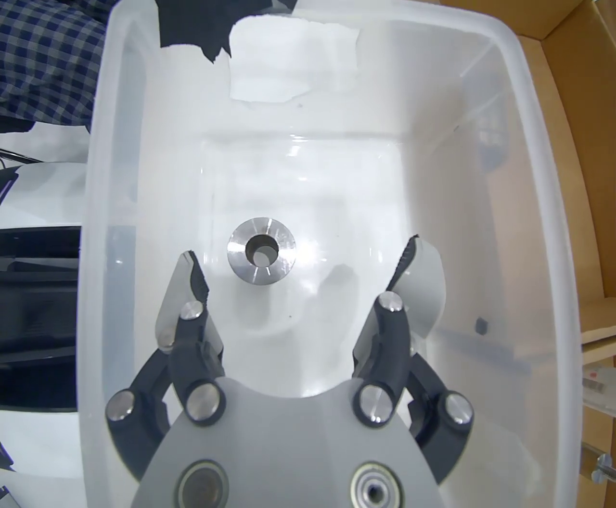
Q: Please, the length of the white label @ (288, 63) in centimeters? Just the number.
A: 7.0
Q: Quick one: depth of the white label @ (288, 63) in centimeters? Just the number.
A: 12.5
